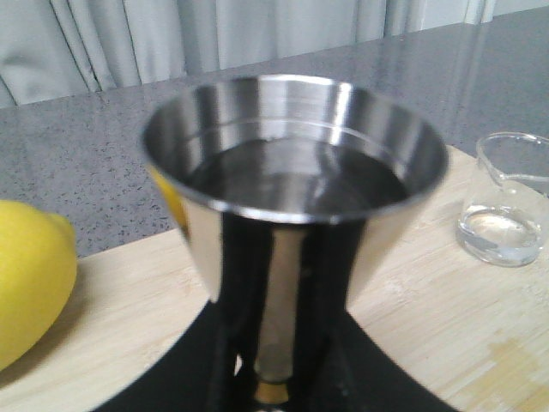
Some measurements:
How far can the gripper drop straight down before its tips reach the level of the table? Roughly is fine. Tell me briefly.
The drop is 7 cm.
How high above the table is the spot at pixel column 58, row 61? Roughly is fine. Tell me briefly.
It's 4 cm up.
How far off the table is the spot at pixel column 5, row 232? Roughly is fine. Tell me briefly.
It's 6 cm up.
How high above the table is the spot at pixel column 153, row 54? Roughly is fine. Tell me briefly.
It's 3 cm up.
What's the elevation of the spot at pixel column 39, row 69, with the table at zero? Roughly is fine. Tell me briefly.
Its height is 3 cm.
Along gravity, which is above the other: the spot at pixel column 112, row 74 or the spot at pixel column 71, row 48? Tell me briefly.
The spot at pixel column 71, row 48 is higher.
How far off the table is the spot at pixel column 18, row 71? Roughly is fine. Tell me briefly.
It's 3 cm up.
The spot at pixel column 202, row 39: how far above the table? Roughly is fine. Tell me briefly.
Its height is 4 cm.
